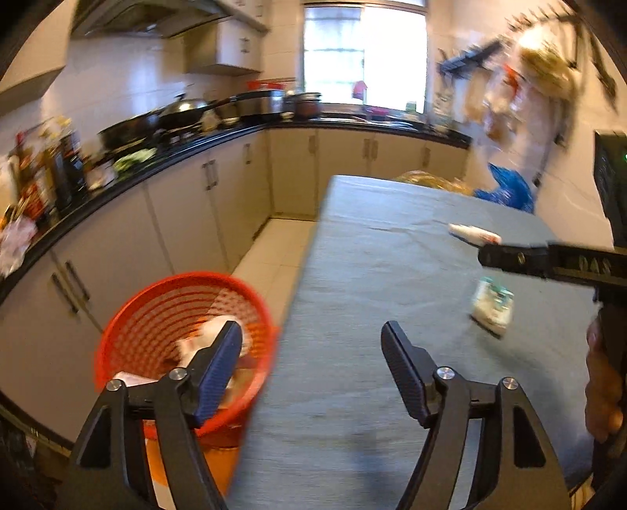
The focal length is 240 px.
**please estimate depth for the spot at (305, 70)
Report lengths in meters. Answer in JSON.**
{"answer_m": 1.715}

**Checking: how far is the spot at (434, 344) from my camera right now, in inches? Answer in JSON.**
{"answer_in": 8.1}

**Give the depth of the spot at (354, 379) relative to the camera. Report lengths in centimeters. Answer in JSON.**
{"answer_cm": 18.1}

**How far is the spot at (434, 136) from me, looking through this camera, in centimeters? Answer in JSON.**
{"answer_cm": 131.6}

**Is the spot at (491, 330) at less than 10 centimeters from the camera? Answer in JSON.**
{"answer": false}

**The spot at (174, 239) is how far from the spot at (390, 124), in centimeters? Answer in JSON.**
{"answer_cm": 159.7}

